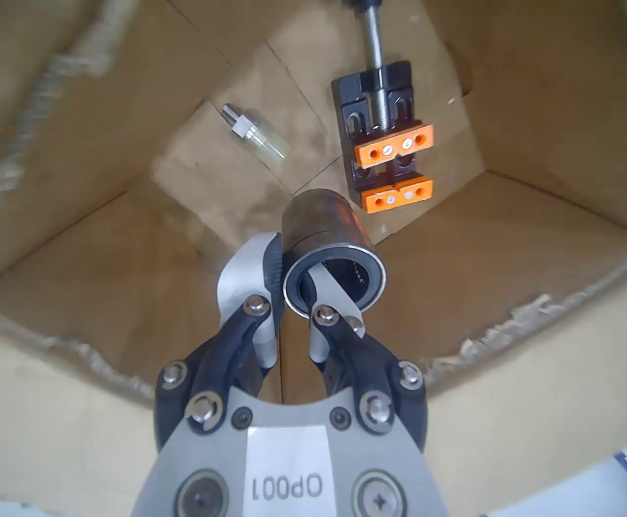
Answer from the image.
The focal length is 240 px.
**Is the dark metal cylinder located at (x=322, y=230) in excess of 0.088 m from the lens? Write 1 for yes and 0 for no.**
1

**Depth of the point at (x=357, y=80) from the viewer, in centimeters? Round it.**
~18 cm

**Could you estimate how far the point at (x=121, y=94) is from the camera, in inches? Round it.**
~3 in

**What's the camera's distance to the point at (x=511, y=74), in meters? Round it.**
~0.14 m

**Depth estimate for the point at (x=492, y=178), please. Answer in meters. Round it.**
~0.23 m

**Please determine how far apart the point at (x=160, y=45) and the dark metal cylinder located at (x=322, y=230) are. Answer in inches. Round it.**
~4 in

